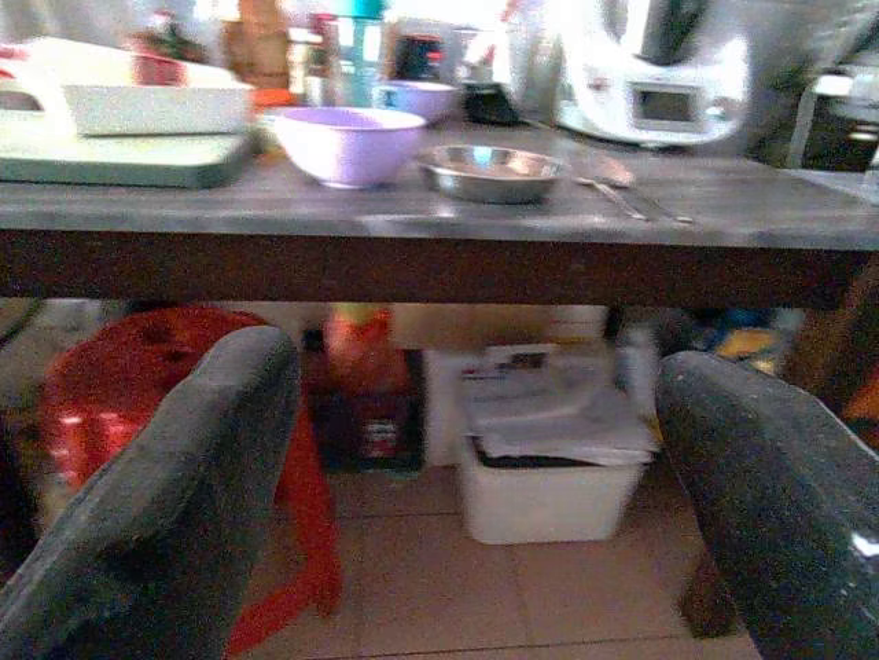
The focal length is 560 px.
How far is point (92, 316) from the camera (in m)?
0.938
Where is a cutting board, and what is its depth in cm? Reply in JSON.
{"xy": [209, 161], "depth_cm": 53.3}
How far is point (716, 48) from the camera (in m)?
0.906
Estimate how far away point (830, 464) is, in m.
0.067
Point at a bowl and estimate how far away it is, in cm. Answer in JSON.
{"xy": [349, 147], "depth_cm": 51.2}
